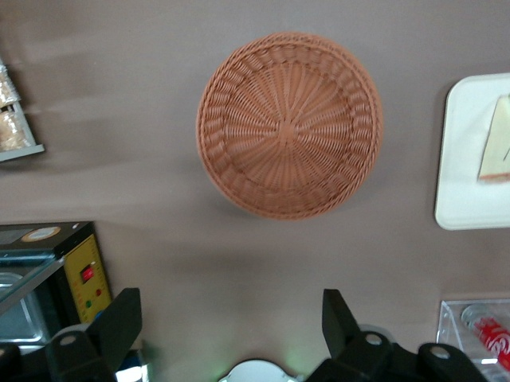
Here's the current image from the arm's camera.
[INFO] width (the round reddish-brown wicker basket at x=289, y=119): 29cm
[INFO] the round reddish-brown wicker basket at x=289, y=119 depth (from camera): 52cm
